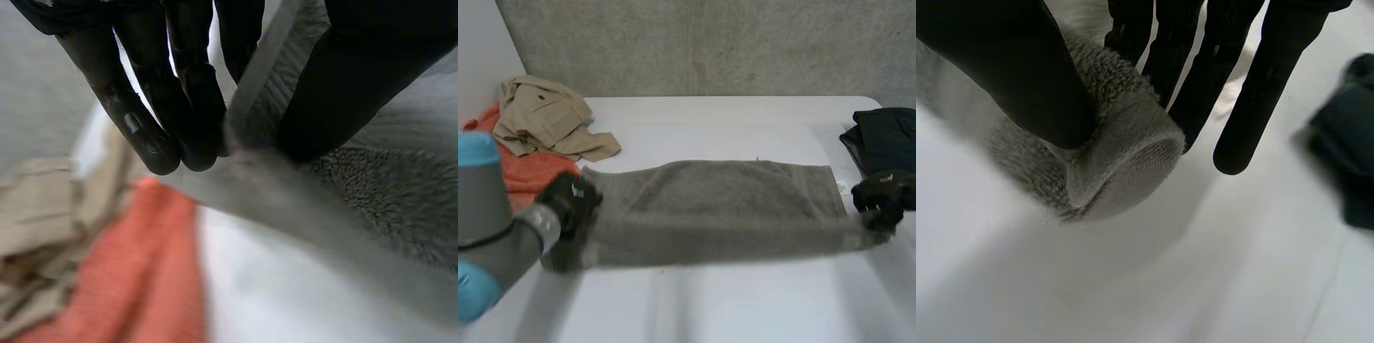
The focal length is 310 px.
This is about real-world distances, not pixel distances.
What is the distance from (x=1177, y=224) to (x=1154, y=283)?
3.8 centimetres

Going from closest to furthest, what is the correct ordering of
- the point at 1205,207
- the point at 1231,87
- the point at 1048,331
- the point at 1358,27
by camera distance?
the point at 1048,331 < the point at 1205,207 < the point at 1231,87 < the point at 1358,27

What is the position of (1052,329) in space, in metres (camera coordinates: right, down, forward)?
(-0.047, 0.081, 0.156)

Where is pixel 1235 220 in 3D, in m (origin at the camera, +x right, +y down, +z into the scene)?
(0.061, 0.033, 0.212)

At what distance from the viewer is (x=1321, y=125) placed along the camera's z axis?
0.837ft

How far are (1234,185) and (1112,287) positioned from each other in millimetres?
111

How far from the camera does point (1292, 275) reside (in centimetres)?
21.1

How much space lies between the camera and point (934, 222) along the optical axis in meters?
0.15

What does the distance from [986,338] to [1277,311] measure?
0.557ft

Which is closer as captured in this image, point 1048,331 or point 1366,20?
point 1048,331

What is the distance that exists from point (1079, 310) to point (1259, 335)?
11.0cm

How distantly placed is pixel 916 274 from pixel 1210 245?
0.16 m

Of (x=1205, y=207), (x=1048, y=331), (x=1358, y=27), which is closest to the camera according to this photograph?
(x=1048, y=331)

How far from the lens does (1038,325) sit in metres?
0.15

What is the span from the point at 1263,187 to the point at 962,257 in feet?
0.66

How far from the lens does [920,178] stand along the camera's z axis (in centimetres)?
15.7

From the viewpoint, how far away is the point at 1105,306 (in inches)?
6.61

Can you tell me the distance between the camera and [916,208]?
15.3 centimetres

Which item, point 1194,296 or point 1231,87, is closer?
point 1194,296

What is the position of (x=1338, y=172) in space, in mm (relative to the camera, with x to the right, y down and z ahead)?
(158, 1, 253)

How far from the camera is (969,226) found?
158 millimetres

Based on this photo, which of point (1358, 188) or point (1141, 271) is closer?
point (1141, 271)

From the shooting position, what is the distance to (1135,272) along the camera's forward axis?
0.18 meters
